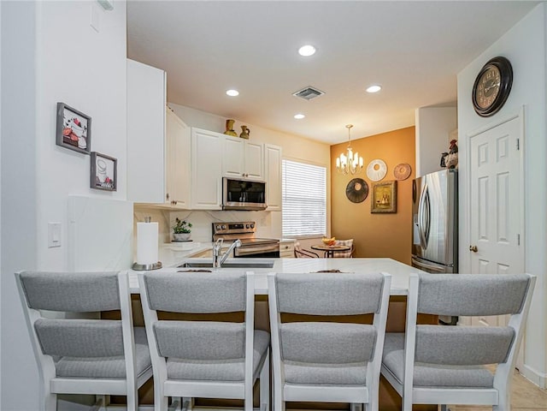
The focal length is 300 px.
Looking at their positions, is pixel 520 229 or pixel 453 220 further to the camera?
pixel 453 220

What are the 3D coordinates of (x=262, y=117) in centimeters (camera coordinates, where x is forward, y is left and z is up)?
(462, 16, 135)

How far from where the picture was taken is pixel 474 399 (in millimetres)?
1181

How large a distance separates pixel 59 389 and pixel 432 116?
15.2 feet

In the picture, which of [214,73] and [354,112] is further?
[354,112]

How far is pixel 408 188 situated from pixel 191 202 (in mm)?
3489

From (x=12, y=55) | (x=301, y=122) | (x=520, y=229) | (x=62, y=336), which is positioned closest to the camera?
(x=62, y=336)

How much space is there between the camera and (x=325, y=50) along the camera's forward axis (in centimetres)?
269

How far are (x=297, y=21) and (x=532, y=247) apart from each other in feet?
7.95

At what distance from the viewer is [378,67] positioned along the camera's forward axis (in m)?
3.00

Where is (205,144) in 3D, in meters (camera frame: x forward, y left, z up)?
(3.94, 0.89, 0.80)

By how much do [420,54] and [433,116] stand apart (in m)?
1.59

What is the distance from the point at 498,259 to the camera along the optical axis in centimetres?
258

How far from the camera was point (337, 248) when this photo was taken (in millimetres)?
5008

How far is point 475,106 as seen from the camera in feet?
9.38

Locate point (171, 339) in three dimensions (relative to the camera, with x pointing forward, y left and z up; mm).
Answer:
(1169, 398, -521)

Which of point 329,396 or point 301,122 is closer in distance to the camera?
point 329,396

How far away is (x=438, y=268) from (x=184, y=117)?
3678 mm

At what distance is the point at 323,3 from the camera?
6.93 feet

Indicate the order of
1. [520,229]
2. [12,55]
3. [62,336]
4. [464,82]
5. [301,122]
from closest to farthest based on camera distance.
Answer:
[62,336] < [12,55] < [520,229] < [464,82] < [301,122]

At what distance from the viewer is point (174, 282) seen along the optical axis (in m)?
1.10

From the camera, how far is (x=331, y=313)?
3.56 ft

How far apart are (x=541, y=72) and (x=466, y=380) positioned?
220cm
